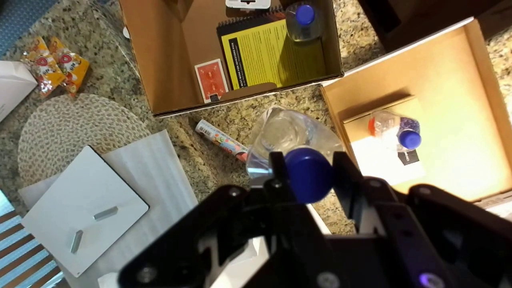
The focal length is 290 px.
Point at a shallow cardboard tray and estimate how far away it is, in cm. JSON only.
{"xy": [459, 100], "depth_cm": 64.4}
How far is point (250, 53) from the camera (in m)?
0.647
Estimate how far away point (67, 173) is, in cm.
68.4
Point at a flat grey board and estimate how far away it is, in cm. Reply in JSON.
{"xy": [86, 211], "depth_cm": 69.4}
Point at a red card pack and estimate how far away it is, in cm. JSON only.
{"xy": [212, 80], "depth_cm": 69.5}
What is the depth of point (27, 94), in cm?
66.6
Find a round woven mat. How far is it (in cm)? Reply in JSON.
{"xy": [80, 131], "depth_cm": 66.3}
